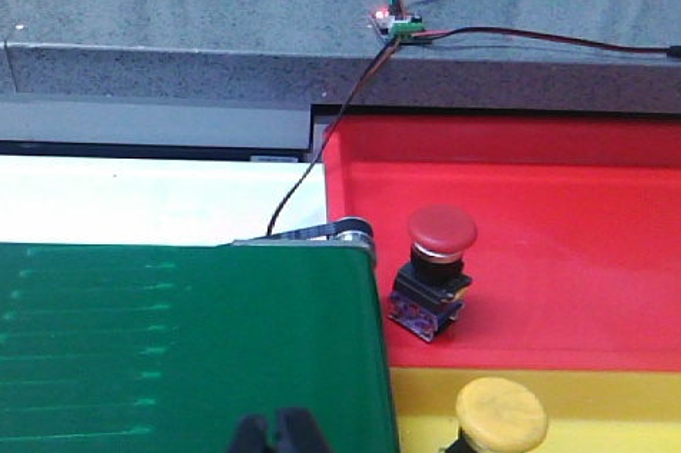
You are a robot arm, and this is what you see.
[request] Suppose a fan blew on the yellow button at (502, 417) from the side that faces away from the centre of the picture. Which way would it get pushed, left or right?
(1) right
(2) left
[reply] (2)
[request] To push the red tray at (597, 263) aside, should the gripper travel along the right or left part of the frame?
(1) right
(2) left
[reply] (1)
